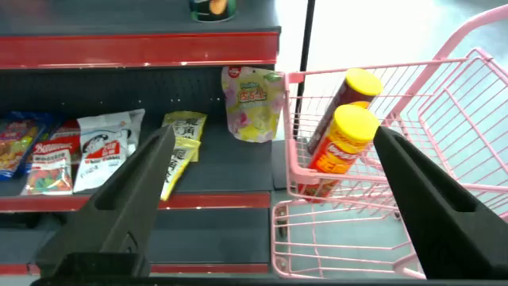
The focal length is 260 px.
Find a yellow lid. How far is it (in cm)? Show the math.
Location: (362, 80)
Endpoints: (346, 73), (382, 91)
Span in pixels = √((382 − 346)² + (91 − 73)²) = 40 px
Physical span ≈ 6.8 cm
Depth = focal length × physical span / span in pixels = 260 × 6.8 / 40 = 44.2 cm
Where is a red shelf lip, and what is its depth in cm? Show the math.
Location: (249, 48)
Endpoints: (139, 34), (139, 66)
Span in pixels = 66 − 34 = 32 px
Physical span ≈ 4.0 cm
Depth = focal length × physical span / span in pixels = 260 × 4.0 / 32 = 32.5 cm
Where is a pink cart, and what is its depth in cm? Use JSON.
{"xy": [341, 237], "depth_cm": 106.1}
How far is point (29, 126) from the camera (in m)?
0.767
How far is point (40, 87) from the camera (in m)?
0.758
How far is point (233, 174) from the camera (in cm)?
68.6
